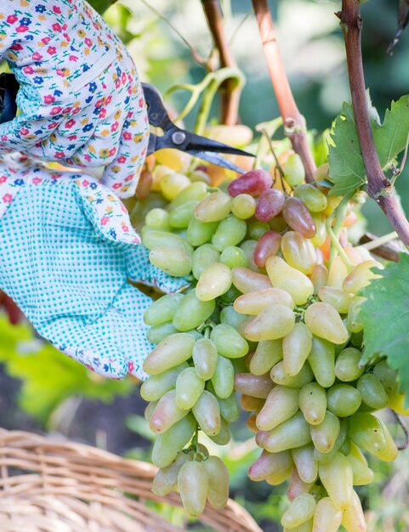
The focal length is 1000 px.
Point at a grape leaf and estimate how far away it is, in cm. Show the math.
Pixel: (345, 155)
Opposite edges: (344, 103), (346, 194)
Span in the image = √((346 - 344)² + (194 - 103)²) = 91 px
Physical span ≈ 5.2 cm
Depth = focal length · physical span / span in the image = 1000 · 5.2 / 91 = 57.1 cm
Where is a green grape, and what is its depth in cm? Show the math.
Pixel: (262, 300)
Opposite edges: (234, 305), (290, 296)
Span in the image = √((290 - 234)² + (305 - 296)²) = 57 px
Physical span ≈ 3.1 cm
Depth = focal length · physical span / span in the image = 1000 · 3.1 / 57 = 54.4 cm
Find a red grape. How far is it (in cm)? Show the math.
Pixel: (251, 183)
Opposite edges: (227, 189), (272, 178)
Span in the image = √((272 - 227)² + (189 - 178)²) = 46 px
Physical span ≈ 2.8 cm
Depth = focal length · physical span / span in the image = 1000 · 2.8 / 46 = 60.9 cm
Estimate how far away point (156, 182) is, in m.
0.675
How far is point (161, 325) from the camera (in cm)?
58.5
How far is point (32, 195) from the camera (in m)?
0.595
